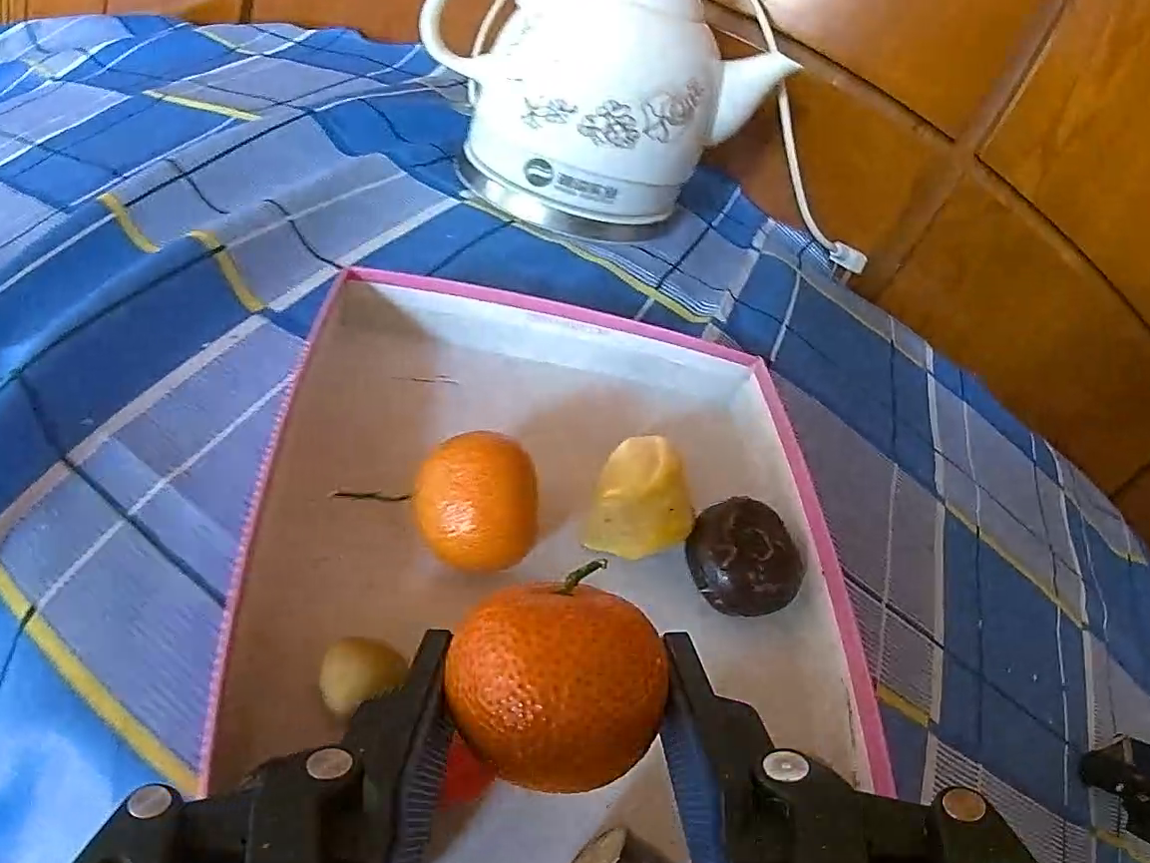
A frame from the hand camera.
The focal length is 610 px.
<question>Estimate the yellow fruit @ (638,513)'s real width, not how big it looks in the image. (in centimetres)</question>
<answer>Around 3.3 centimetres across.</answer>
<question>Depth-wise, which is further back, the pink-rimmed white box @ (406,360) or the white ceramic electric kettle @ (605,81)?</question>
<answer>Looks like the white ceramic electric kettle.</answer>
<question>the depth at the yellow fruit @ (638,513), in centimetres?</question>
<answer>I'd say 19.0 centimetres.</answer>
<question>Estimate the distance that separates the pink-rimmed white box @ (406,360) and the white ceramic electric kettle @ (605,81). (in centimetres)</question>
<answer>Close to 19.7 centimetres.</answer>
